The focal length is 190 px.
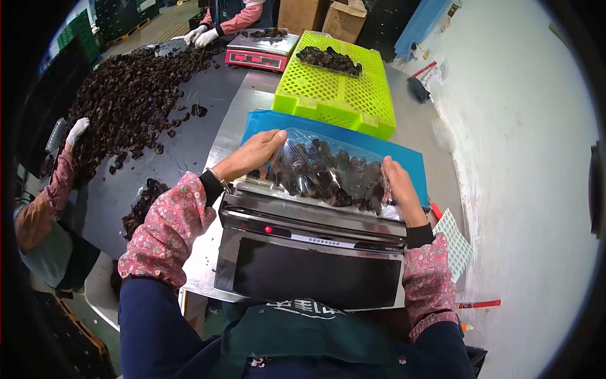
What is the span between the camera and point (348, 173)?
37.4cm

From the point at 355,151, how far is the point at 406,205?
15.3cm

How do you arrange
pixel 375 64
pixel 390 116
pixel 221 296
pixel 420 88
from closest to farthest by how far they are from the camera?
pixel 221 296 < pixel 390 116 < pixel 375 64 < pixel 420 88

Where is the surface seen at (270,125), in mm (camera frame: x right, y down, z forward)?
(-91, -155, 444)

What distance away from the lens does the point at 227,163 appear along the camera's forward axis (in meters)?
0.29

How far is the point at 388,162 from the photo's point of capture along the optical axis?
366 millimetres

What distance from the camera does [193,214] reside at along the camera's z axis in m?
0.26

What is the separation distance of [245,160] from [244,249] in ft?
0.63

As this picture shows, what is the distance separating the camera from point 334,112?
20.70 inches

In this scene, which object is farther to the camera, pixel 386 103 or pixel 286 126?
pixel 386 103

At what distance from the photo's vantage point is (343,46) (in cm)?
65.1

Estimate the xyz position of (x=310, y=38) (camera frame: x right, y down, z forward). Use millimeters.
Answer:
(8, -635, 636)

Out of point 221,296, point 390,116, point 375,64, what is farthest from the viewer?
point 375,64

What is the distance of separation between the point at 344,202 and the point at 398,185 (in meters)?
0.11

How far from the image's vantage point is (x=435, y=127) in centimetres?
79.8

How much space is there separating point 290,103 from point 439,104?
0.96 meters

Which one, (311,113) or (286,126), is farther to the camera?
(311,113)

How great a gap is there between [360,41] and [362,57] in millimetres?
1014

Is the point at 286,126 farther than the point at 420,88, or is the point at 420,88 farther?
the point at 420,88

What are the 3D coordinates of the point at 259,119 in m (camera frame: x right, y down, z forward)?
(-0.119, -0.172, 0.441)

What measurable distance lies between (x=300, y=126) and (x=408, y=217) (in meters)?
0.32

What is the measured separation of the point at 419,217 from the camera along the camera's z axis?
12.44 inches

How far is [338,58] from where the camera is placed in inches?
21.31
